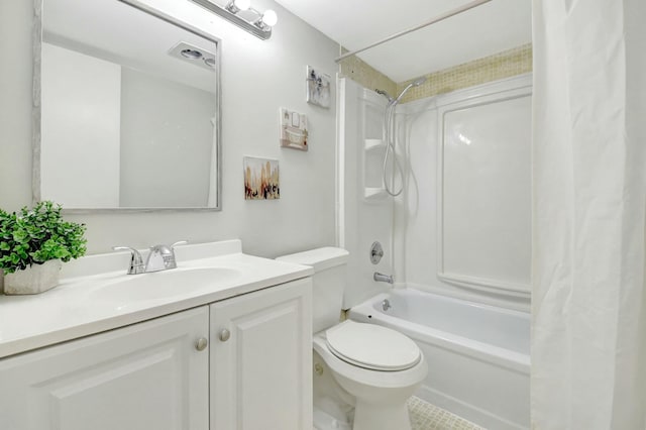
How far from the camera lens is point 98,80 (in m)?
1.01

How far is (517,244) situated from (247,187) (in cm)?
191

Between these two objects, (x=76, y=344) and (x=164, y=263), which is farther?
(x=164, y=263)

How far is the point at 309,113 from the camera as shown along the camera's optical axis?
5.84ft

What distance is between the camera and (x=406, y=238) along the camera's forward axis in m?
2.62

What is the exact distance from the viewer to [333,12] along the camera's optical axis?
1663 mm

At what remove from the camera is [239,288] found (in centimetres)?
87

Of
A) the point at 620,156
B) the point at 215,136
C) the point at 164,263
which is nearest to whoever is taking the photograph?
the point at 620,156

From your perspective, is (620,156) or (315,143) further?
(315,143)

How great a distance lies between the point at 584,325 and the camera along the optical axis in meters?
0.78

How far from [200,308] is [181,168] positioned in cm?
70

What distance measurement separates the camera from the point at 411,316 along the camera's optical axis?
2.40 m

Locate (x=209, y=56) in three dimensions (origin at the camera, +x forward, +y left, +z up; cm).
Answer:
(130, 51, 71)

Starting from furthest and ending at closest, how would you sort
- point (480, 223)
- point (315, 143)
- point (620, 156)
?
1. point (480, 223)
2. point (315, 143)
3. point (620, 156)

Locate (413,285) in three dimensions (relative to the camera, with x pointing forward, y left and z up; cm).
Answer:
(256, -80, -62)

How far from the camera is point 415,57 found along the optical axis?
217 centimetres

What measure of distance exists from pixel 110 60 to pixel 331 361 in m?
1.52

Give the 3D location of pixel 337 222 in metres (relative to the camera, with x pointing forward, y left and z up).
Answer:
(2.00, -0.10, -0.05)

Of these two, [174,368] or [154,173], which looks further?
[154,173]

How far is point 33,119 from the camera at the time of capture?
35.1 inches

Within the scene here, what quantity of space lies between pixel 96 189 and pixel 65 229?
0.23 meters

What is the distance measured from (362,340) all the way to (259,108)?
4.24ft

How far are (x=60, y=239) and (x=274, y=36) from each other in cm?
138
